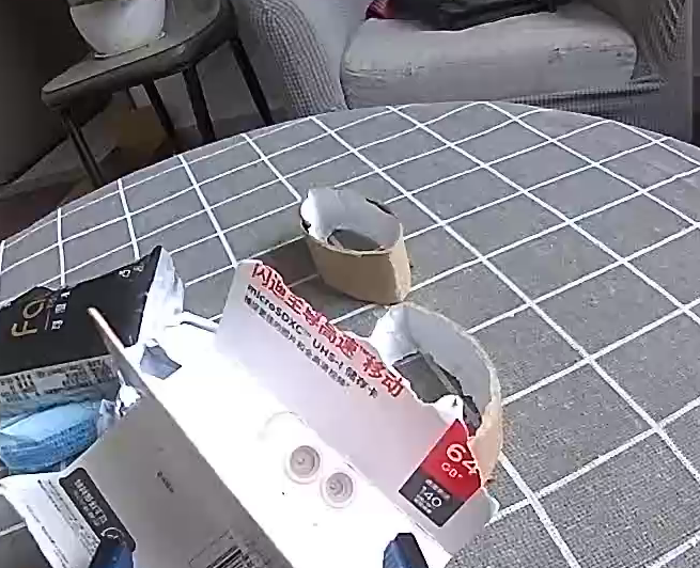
camera to the spot at (642,404) distance pls

16.7cm from the camera.

which is deeper the spot at (59,280) or the spot at (670,254)

That would be the spot at (59,280).

How far away does the spot at (124,293) sit from the point where this was shot?

Maybe 19.7cm.

Estimate the real-world distance between the spot at (642,404) and the spot at (554,453).

I get 3.1cm.

